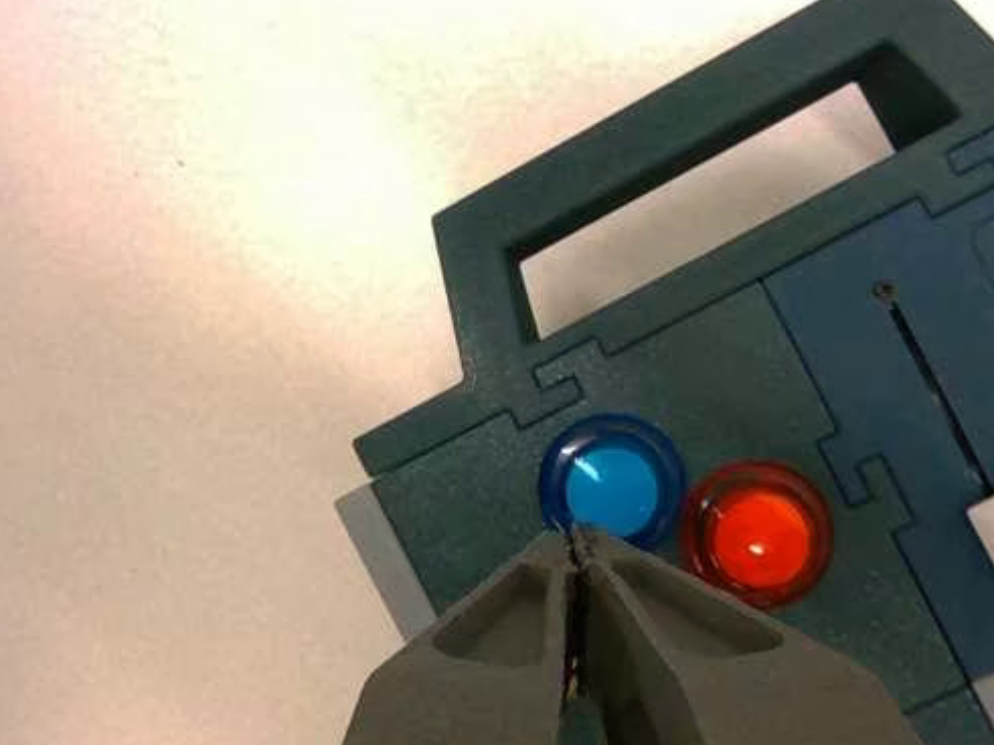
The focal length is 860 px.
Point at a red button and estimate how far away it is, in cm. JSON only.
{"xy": [756, 527], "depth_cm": 18.2}
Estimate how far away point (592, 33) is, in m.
0.275
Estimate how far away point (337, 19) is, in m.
0.285
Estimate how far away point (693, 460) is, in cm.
19.1
